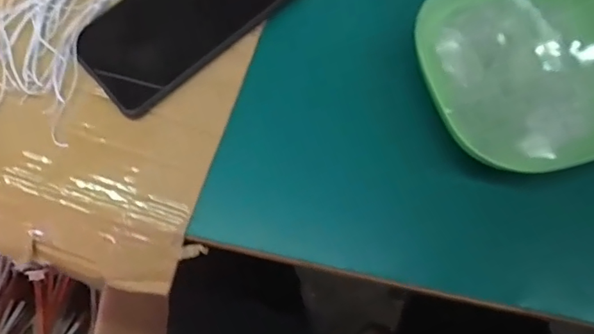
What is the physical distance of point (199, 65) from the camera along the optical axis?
0.346 metres

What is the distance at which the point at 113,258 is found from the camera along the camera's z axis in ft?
1.066

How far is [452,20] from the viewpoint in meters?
0.367

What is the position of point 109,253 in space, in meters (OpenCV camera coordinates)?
(-0.124, 0.057, 0.324)

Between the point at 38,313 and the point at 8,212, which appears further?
the point at 38,313

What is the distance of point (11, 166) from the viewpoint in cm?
32.4

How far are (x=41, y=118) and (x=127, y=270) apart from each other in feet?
0.389

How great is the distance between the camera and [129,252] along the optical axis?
0.322 m

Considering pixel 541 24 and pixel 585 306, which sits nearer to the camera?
pixel 541 24

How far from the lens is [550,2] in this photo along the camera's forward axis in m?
0.363

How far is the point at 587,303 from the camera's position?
2.001 feet

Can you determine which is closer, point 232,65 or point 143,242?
point 143,242

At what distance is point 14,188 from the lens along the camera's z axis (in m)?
0.323

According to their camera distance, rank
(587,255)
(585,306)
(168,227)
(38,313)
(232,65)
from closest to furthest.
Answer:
(168,227) → (232,65) → (587,255) → (585,306) → (38,313)

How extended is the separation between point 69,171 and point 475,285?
0.532 m

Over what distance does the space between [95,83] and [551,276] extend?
0.546 metres

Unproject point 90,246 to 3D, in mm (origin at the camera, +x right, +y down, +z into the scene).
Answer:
(-138, 53, 324)

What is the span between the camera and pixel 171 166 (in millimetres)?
334

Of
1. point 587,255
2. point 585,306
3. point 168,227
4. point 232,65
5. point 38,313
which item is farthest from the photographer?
point 38,313

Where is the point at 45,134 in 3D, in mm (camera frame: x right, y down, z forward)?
(-169, -22, 327)

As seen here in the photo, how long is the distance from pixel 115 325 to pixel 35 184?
0.457m

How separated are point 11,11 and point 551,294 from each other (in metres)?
0.642
